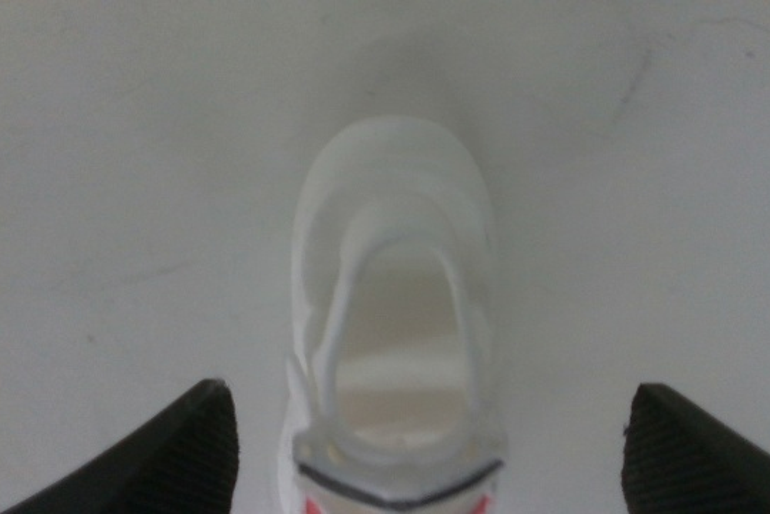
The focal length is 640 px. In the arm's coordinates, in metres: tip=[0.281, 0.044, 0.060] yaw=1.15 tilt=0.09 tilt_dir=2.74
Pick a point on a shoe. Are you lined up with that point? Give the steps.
Shoe: pixel (397, 309)
Where the gripper would land: (425, 337)
Offset right in the image ≈ -0.007 m
Offset up in the image ≈ 0.007 m
Image right, in the arm's axes = (cos(yaw), sin(yaw)) = (cos(1.15), sin(1.15)) = (0.408, 0.913)
Image up, in the arm's axes = (-sin(yaw), cos(yaw)) = (-0.913, 0.408)
Move = offset right × image right + offset up × image up = -0.007 × (0.408, 0.913) + 0.007 × (-0.913, 0.408) = (-0.009, -0.004) m
Goal = tip + move = (0.281, 0.044) + (-0.009, -0.004) = (0.272, 0.040) m
Distance to move = √((-0.009)² + (-0.004)²) = 0.010 m
Lined up (within 0.02 m)? 0.010 < 0.02, so yes
